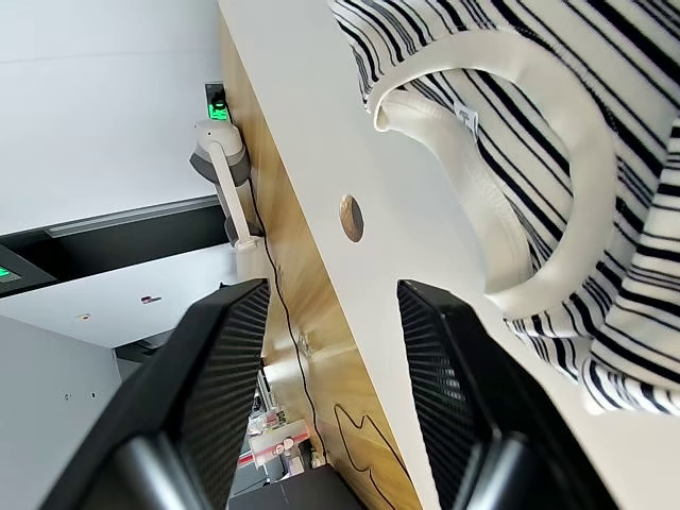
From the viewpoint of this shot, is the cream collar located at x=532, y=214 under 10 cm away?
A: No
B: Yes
A
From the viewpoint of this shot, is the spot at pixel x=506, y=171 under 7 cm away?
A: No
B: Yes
A
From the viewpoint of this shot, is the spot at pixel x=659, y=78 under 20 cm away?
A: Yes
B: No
A
